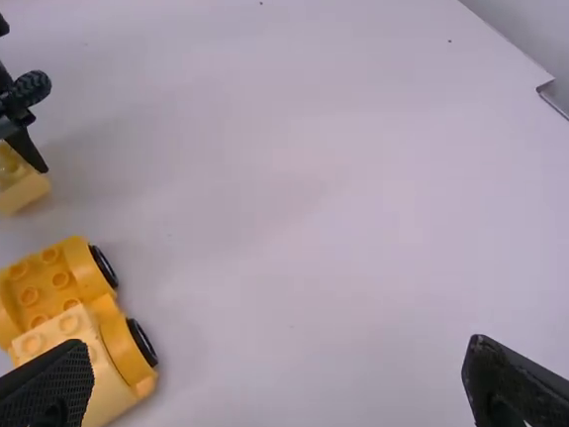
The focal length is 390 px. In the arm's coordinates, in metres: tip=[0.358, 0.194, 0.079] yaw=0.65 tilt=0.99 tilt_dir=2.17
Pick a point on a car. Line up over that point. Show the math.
Car: at (50, 296)
Spot straight below the gripper: (261, 404)
Error right in the image ≈ -0.108 m
Error up in the image ≈ 0.047 m
Image right, in the arm's axes = (cos(yaw), sin(yaw)) = (cos(0.65), sin(0.65)) = (0.796, 0.605)
Image up, in the arm's axes = (-sin(yaw), cos(yaw)) = (-0.605, 0.796)
Move = error right * image right + error up * image up = -0.108 * (0.796, 0.605) + 0.047 * (-0.605, 0.796) = (-0.114, -0.028) m
Target = tip + move = (0.358, 0.194) + (-0.114, -0.028) = (0.244, 0.166) m
Length of the move = sqrt((-0.114)^2 + (-0.028)^2) = 0.117 m
Lined up already (within 0.02 m)? 0.117 >= 0.02, so no
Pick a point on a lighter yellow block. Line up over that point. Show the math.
Lighter yellow block: at (112, 398)
Spot straight below the gripper: (261, 404)
Error right in the image ≈ -0.066 m
Error up in the image ≈ 0.000 m
Image right, in the arm's axes = (cos(yaw), sin(yaw)) = (cos(0.65), sin(0.65)) = (0.796, 0.605)
Image up, in the arm's axes = (-sin(yaw), cos(yaw)) = (-0.605, 0.796)
Move = error right * image right + error up * image up = -0.066 * (0.796, 0.605) + 0.000 * (-0.605, 0.796) = (-0.053, -0.040) m
Target = tip + move = (0.358, 0.194) + (-0.053, -0.040) = (0.305, 0.154) m
Length of the move = sqrt((-0.053)^2 + (-0.040)^2) = 0.066 m
Lined up already (within 0.02 m)? 0.066 >= 0.02, so no
